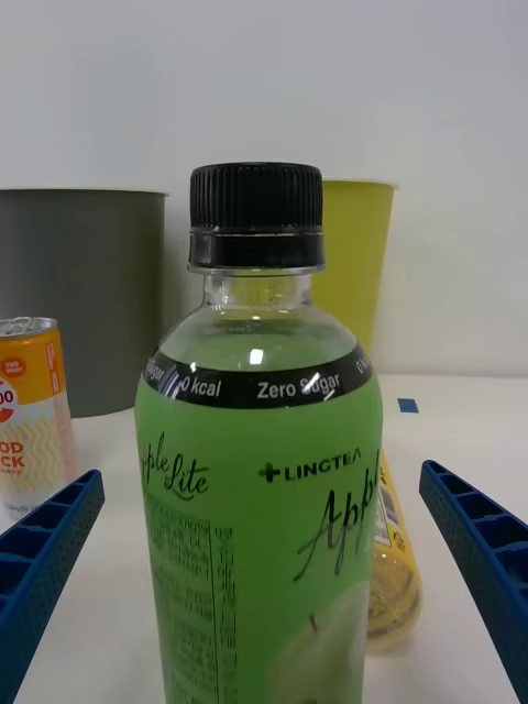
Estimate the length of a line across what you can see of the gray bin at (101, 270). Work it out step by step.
Actual size ≈ 22.6 cm
Opposite edges: (77, 416), (82, 190)
Apparent size = √((82 − 77)² + (416 − 190)²) = 226 px
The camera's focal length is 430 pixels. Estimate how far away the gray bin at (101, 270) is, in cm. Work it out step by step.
Depth = focal length × actual size ÷ apparent size = 430 × 22.6 ÷ 226 = 43.0 cm
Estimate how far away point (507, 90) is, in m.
0.454
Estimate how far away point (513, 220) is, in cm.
49.5
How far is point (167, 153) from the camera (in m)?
0.518
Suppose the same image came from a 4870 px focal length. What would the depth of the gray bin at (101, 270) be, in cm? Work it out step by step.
Depth = focal length × actual size ÷ apparent size = 4870 × 22.6 ÷ 226 = 487.0 cm
